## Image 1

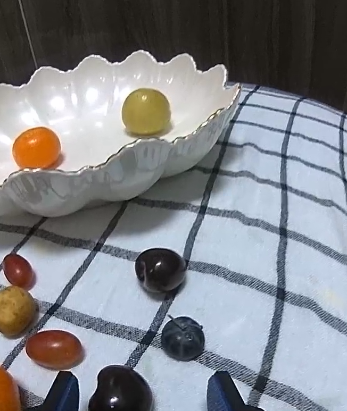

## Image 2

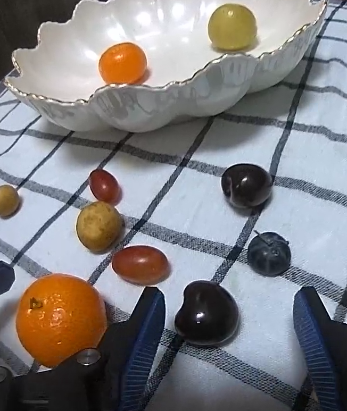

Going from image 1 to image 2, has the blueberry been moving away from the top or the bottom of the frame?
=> the bottom
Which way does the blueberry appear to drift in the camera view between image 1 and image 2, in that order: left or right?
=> right
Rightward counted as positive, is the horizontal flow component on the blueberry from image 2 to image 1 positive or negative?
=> negative
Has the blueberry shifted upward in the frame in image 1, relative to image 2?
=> no
